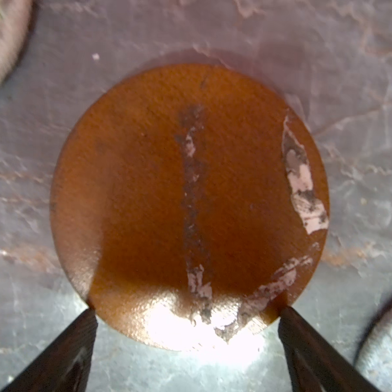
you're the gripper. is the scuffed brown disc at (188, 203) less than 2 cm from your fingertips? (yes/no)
No.
